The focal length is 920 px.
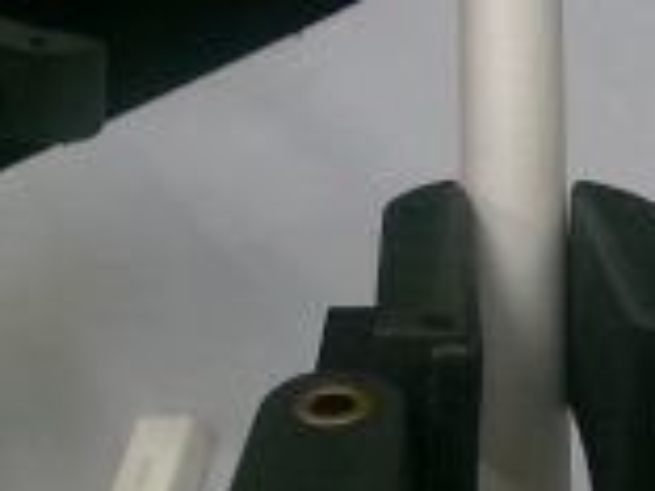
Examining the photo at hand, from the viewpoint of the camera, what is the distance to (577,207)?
0.09 meters

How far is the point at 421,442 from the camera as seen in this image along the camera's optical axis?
0.226 ft

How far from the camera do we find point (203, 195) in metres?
0.40

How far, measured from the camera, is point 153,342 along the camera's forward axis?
1.126 ft

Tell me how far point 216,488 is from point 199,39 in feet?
1.20

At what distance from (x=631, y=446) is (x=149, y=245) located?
324mm

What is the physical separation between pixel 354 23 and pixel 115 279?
7.48 inches

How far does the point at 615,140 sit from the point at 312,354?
15.2 centimetres

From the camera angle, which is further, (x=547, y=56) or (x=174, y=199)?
(x=174, y=199)

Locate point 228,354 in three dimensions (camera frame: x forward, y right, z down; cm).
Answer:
(33.0, -3.4, 3.8)

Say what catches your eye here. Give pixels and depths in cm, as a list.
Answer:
- cap (157, 472): 27.8 cm
- marker (514, 77): 9.0 cm

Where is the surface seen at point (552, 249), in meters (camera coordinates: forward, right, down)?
(0.089, 0.022, 0.000)

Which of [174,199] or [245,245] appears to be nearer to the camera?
[245,245]

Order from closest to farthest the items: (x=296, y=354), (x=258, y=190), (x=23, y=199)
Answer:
(x=296, y=354), (x=258, y=190), (x=23, y=199)

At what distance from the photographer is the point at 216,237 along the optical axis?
37.6cm

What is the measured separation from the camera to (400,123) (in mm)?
402

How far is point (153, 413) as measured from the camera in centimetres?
32.0

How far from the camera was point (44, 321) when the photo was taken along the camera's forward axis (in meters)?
0.36
